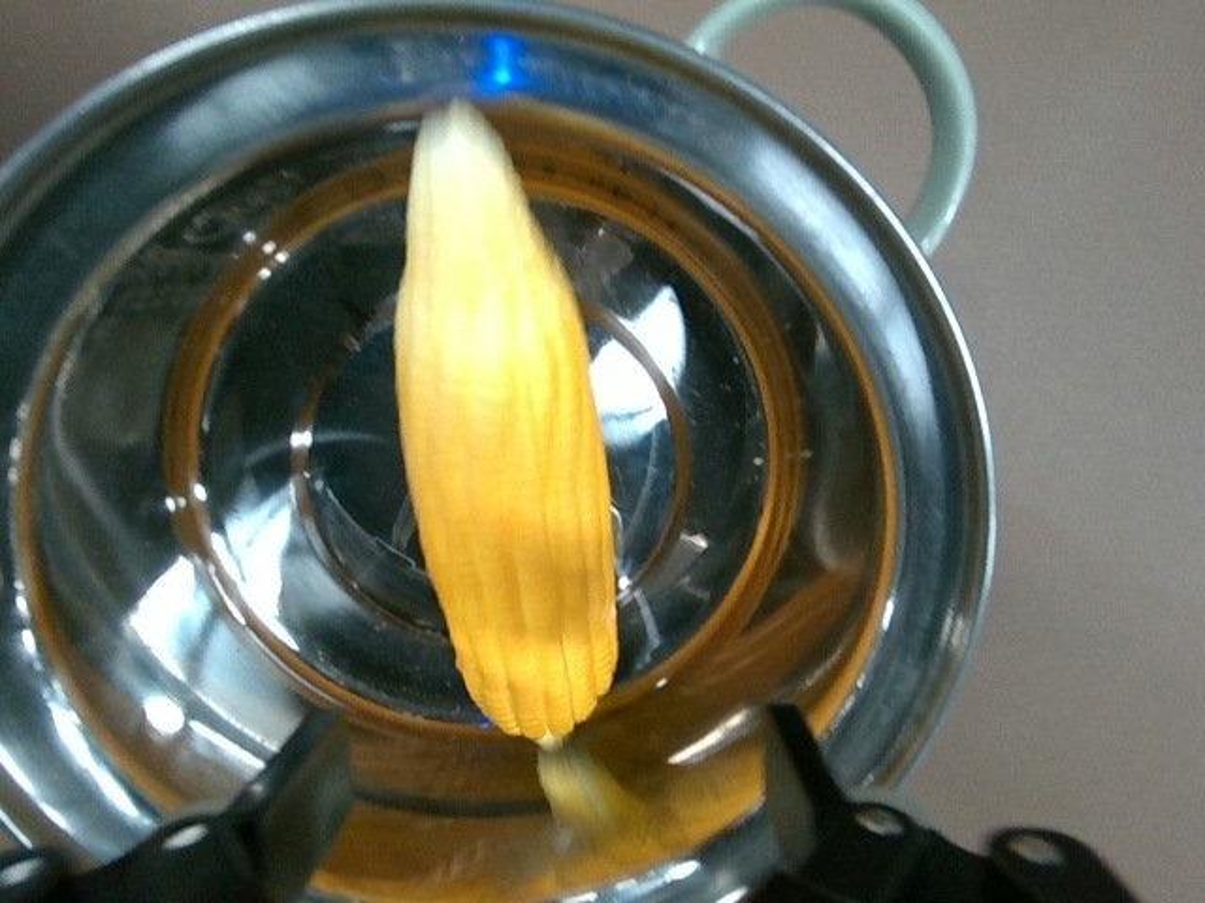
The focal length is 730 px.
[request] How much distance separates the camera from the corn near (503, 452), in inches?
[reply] 6.7 in or so.
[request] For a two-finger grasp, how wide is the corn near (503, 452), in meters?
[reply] About 0.046 m.
